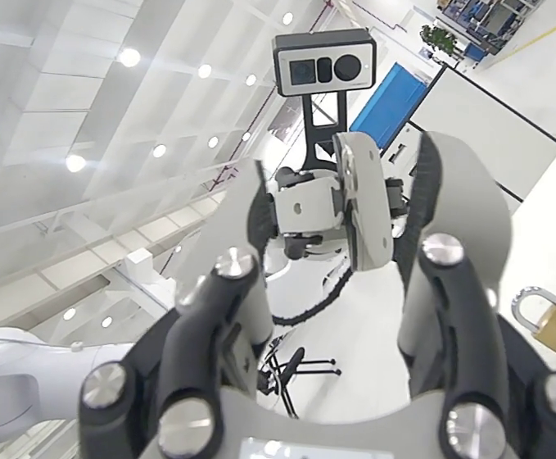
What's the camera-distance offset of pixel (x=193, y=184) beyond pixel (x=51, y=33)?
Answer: 3.51 m
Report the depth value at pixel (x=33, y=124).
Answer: 3.62 m
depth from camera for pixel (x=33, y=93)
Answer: 3.37 m
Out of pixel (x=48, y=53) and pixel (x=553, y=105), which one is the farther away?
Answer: pixel (x=48, y=53)
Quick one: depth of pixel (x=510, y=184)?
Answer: 1.89 m
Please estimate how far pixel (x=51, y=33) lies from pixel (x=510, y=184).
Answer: 3.63 m
